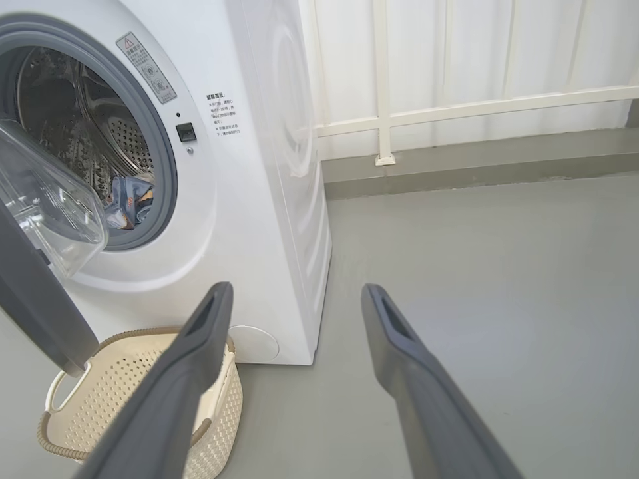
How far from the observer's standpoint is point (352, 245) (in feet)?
2.94

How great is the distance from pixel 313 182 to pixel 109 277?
41.4 cm

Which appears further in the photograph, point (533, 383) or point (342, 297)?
point (342, 297)

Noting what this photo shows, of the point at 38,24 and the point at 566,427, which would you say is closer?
the point at 38,24

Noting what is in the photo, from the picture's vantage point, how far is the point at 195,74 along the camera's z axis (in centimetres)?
33.7

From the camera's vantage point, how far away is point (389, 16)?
2.999 feet

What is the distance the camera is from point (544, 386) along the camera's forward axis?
510mm

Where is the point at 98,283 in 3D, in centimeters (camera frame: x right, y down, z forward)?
(-39.1, 7.8, 53.8)

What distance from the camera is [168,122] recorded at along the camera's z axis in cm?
38.5

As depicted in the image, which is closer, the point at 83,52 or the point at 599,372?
the point at 83,52

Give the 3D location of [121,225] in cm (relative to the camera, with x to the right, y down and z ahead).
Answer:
(-34.8, -2.4, 54.0)

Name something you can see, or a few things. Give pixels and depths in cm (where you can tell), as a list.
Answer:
- horizontal white rail [526, 103]: 101.9 cm
- white upright post [380, 80]: 96.8 cm
- white panelled wall [494, 46]: 96.1 cm
- darker grey skirting band [494, 163]

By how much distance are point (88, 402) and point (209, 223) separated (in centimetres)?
38.1

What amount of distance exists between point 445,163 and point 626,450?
82.1 centimetres

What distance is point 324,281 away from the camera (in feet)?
2.34

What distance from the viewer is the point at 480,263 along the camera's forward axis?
0.77m

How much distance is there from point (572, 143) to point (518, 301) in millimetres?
702

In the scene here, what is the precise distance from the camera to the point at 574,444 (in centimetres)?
43.7
